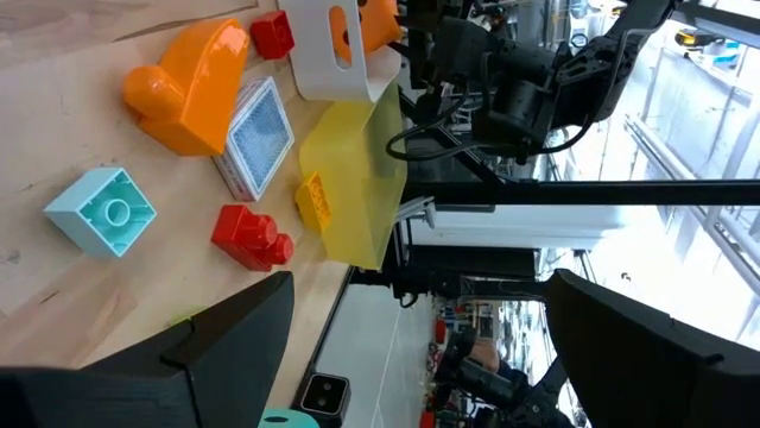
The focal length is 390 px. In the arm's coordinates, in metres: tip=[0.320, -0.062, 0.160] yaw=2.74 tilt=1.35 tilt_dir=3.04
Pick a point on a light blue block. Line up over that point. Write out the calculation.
Light blue block: pixel (101, 209)
Where the gripper would land: left of the image
Error right in the image: about 0.035 m
Error up in the image: about 0.019 m
Image right, in the arm's axes = (cos(yaw), sin(yaw)) = (cos(2.74), sin(2.74)) = (-0.920, 0.391)
Image up, in the arm's axes = (-sin(yaw), cos(yaw)) = (-0.391, -0.920)
Move = error right * image right + error up * image up = 0.035 * (-0.920, 0.391) + 0.019 * (-0.391, -0.920) = (-0.040, -0.004) m
Target = tip + move = (0.320, -0.062) + (-0.040, -0.004) = (0.280, -0.066) m
Length of the move = sqrt((-0.040)^2 + (-0.004)^2) = 0.040 m
Lined up to begin with (within 0.02 m)? 0.040 >= 0.02, so no
